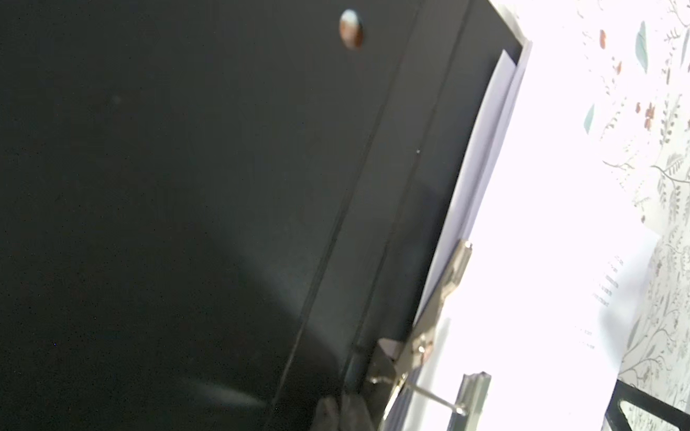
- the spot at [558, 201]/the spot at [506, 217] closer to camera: The spot at [506, 217]
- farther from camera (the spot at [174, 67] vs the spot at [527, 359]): The spot at [527, 359]
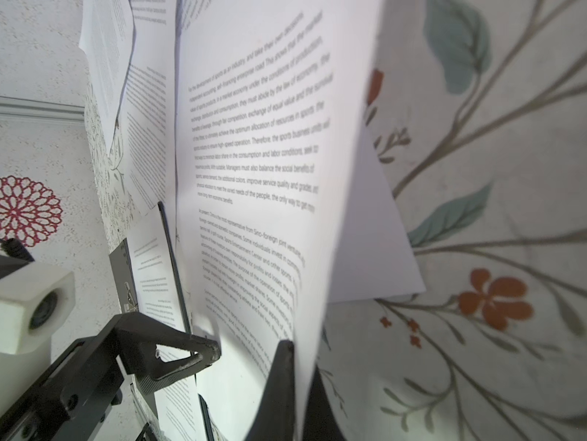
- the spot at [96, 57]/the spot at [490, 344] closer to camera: The spot at [490, 344]
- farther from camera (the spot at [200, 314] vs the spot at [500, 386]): The spot at [200, 314]
